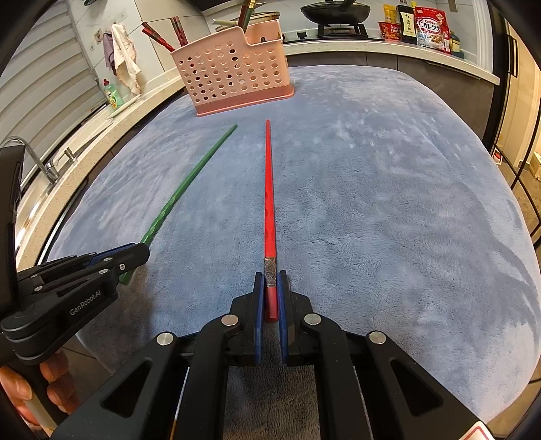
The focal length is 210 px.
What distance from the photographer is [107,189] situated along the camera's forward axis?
0.897 ft

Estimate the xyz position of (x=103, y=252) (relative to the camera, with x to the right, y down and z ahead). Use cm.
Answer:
(-14.3, 2.1, 13.5)

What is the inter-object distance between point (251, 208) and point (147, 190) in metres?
0.155

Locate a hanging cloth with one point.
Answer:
(124,57)

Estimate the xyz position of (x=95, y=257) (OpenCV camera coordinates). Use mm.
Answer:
(-139, 24, 120)

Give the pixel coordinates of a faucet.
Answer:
(37, 162)

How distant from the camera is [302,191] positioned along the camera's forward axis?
167mm

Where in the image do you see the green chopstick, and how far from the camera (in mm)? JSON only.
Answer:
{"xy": [185, 185], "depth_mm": 207}

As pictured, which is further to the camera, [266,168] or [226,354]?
[266,168]

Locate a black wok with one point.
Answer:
(334, 13)

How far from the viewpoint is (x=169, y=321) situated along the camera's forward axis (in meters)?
0.124

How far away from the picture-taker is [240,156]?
0.217 metres

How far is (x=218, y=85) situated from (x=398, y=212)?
0.332m

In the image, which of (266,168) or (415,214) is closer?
(415,214)

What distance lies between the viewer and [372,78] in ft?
1.043

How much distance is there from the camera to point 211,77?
0.902 ft

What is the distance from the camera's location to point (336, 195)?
15.6 centimetres

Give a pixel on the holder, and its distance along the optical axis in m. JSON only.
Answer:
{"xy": [233, 70], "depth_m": 0.264}

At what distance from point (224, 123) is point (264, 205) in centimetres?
19.6

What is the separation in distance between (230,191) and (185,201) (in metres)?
0.048

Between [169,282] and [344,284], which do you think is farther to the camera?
[169,282]

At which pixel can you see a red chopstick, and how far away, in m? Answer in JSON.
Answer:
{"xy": [268, 202], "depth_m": 0.162}

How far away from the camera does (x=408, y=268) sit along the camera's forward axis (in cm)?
11.0
